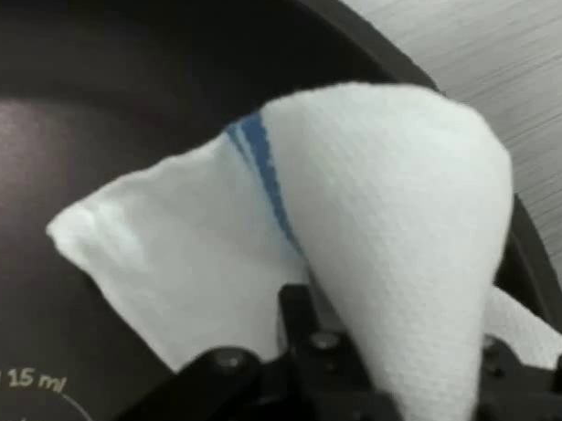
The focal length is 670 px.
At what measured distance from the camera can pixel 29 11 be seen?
195 millimetres

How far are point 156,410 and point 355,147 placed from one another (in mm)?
65

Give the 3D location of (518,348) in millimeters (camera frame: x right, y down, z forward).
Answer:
(55, 32, 159)

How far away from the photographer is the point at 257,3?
0.183m

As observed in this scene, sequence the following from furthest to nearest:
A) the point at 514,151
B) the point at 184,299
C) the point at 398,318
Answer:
the point at 514,151 → the point at 184,299 → the point at 398,318

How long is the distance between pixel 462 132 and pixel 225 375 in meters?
0.069

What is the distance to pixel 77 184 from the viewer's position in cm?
21.6

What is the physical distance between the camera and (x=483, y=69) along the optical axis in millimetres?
250

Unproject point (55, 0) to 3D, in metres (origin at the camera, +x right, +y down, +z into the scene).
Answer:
(-0.065, -0.061, 0.193)

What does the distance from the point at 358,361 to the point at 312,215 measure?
0.106ft

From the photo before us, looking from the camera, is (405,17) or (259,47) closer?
(259,47)

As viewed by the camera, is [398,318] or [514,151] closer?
[398,318]

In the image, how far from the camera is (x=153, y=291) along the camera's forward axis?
0.628 ft

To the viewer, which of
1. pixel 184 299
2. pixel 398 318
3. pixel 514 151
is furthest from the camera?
pixel 514 151

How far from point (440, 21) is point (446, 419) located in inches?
6.82

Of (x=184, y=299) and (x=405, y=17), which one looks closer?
(x=184, y=299)

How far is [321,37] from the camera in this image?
0.602ft

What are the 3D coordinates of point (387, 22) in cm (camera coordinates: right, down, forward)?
(3.8, -6.7, 24.6)

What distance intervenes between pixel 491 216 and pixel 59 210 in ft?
0.451

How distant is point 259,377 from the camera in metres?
0.116

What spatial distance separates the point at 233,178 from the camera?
170 mm

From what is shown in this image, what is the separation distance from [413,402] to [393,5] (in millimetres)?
171

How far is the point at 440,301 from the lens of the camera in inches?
4.93
